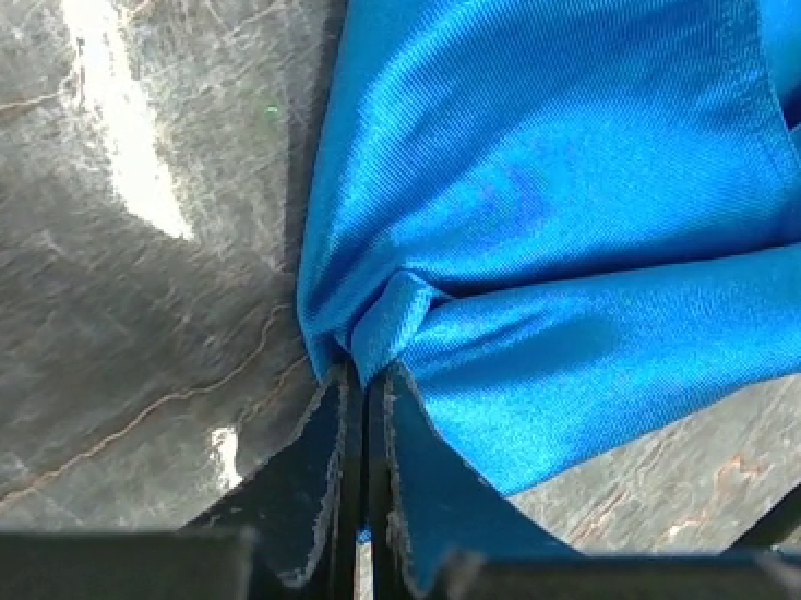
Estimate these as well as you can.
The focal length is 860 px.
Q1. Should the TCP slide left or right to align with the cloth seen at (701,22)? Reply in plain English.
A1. Right, that's it.

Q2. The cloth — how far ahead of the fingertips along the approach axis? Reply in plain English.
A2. Something like 6.7 cm.

